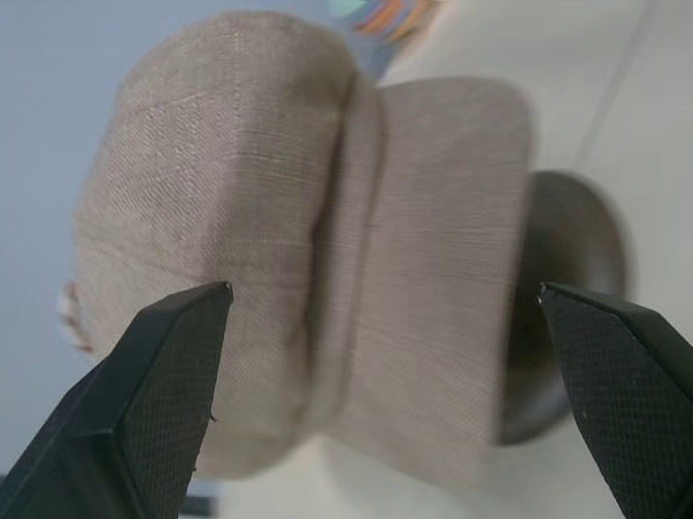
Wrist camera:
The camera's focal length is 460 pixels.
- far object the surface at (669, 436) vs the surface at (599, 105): The surface at (599, 105)
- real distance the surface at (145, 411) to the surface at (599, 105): 0.292 m
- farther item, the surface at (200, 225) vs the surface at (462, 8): The surface at (462, 8)
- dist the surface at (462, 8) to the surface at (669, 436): 0.521 m
